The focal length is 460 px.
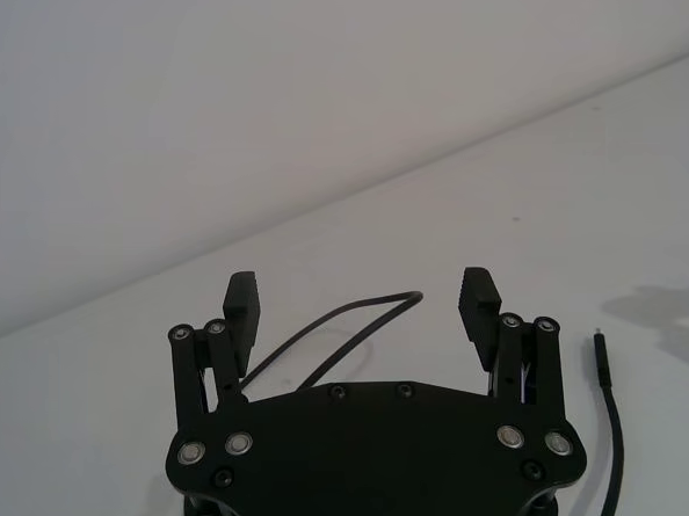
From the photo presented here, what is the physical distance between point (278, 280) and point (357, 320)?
0.102m

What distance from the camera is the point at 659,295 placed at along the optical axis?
0.313m

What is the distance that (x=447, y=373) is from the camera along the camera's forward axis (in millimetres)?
306

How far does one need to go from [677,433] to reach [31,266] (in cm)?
52.7

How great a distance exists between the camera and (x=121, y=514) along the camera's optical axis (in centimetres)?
28.5

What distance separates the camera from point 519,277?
1.163 feet

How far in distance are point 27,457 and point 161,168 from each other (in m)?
0.259

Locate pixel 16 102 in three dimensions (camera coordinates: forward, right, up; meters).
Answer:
(0.362, -0.263, 0.125)

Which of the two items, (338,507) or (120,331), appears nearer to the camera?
(338,507)

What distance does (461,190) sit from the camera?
47.7 cm

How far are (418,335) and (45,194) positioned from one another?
34.9cm

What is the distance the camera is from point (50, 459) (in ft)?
1.084

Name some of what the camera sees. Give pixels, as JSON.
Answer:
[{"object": "data cable", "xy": [362, 317]}]

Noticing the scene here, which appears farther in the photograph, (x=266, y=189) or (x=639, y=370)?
(x=266, y=189)

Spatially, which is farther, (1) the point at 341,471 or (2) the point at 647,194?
(2) the point at 647,194

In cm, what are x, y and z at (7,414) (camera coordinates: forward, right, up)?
(37.5, -28.0, -13.0)

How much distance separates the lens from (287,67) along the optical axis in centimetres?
42.4

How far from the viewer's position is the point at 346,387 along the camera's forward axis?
0.110 m
